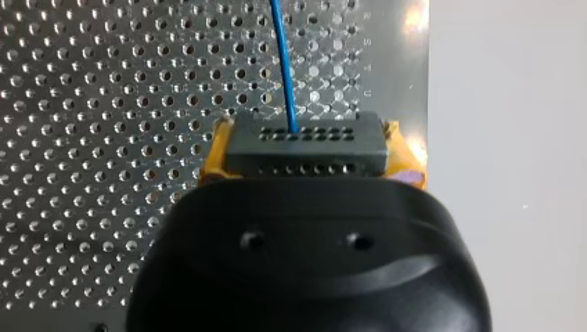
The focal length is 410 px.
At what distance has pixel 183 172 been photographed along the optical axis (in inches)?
13.58

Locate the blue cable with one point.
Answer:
(284,62)

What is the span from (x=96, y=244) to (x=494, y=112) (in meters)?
0.354

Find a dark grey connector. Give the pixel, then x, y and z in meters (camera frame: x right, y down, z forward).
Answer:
(305, 141), at (0.003, -0.008, 0.115)

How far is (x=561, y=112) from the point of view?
34.6cm

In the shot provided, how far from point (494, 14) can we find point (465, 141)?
10.4 centimetres

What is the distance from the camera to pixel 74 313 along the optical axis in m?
0.361

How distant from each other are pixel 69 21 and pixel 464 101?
0.326 metres

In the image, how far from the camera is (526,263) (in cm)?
37.5

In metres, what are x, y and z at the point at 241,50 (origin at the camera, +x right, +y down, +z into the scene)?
(-0.041, -0.097, 0.336)

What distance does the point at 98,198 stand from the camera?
34.8 centimetres

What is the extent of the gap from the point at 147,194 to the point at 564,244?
0.366 m

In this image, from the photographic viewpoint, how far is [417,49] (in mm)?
334

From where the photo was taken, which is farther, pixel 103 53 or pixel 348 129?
pixel 103 53

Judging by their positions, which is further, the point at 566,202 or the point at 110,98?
the point at 566,202

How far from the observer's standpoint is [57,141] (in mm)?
343

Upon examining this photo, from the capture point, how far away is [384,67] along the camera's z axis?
0.336 meters

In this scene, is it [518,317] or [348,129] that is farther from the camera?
[518,317]

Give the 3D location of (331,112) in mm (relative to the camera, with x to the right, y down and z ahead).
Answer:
(32, -47, 340)
